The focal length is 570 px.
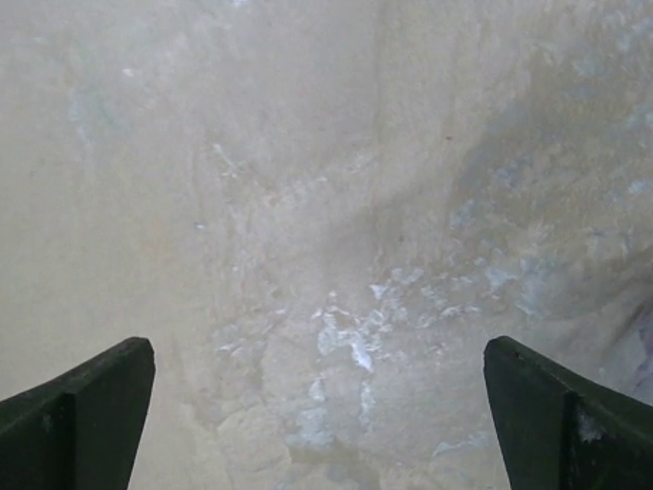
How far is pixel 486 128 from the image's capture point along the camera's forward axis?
0.164 meters

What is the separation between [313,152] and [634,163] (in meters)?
0.093

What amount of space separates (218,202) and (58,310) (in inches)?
4.12

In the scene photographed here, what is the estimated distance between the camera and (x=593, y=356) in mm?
171

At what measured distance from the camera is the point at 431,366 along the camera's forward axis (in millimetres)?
192

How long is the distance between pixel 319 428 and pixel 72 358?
4.86 inches

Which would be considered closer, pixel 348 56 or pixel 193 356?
pixel 348 56

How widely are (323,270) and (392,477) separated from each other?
0.086m

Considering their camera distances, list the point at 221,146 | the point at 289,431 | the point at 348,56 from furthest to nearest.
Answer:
the point at 289,431
the point at 221,146
the point at 348,56

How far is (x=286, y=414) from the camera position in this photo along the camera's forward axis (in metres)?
0.221

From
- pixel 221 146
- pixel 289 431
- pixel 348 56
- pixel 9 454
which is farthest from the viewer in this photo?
pixel 289 431

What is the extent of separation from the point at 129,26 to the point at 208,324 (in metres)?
0.110

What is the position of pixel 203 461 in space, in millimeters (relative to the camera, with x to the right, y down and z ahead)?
(-55, 97, 247)

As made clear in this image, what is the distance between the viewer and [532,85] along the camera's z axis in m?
0.157

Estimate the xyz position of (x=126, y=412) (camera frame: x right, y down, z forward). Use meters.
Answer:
(-0.046, 0.038, 0.126)

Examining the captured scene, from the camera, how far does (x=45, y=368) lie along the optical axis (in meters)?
0.267

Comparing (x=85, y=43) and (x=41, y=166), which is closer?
(x=85, y=43)

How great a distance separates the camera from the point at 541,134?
159 millimetres

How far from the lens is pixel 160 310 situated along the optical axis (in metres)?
0.229

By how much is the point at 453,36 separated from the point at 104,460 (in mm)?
138

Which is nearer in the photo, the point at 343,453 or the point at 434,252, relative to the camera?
the point at 434,252

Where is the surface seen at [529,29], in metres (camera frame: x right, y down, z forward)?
(0.053, -0.056, 0.153)

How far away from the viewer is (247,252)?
0.675 feet
